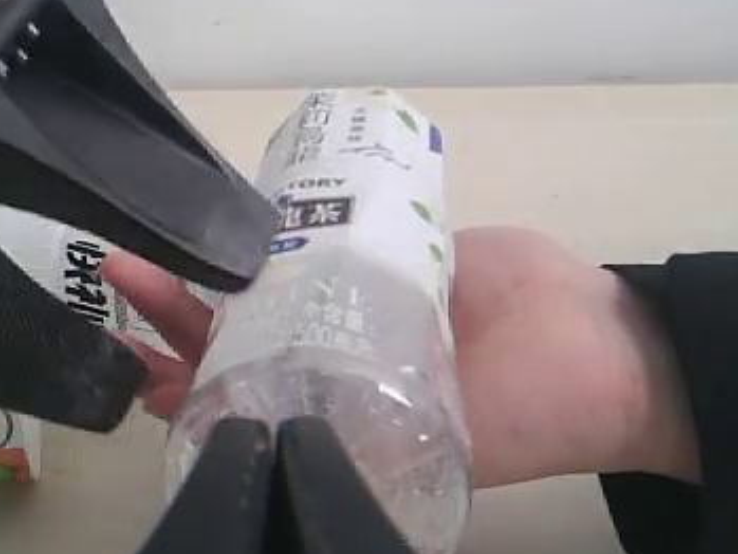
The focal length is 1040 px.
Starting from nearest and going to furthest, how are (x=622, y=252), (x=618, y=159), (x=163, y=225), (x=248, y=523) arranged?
(x=248, y=523)
(x=163, y=225)
(x=622, y=252)
(x=618, y=159)

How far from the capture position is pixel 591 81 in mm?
703

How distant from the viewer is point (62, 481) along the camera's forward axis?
39.2 cm

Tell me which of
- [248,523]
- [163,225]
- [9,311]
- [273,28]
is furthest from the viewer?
[273,28]

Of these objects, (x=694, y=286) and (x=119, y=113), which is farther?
(x=694, y=286)

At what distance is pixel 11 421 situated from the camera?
347 mm

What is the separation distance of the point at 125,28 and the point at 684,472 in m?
0.504

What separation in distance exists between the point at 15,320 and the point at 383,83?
0.492 m

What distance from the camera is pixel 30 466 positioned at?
1.208 feet

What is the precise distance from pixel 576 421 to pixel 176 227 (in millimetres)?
121

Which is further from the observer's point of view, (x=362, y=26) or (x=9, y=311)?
(x=362, y=26)

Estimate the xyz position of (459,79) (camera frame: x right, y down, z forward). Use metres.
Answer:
(0.061, -0.132, 0.699)

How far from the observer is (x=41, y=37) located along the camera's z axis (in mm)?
188

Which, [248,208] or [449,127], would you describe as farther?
[449,127]

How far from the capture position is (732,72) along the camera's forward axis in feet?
2.306

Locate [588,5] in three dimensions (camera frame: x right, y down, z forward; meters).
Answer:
(0.139, -0.172, 0.669)

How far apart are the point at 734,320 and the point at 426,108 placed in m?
0.400

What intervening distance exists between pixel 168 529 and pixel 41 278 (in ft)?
1.095

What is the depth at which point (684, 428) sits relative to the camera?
0.887ft

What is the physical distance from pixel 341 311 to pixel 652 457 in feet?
0.442

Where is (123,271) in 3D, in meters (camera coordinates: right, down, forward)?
(-0.069, -0.001, 0.288)

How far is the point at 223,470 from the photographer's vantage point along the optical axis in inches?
3.99

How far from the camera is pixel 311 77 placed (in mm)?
695
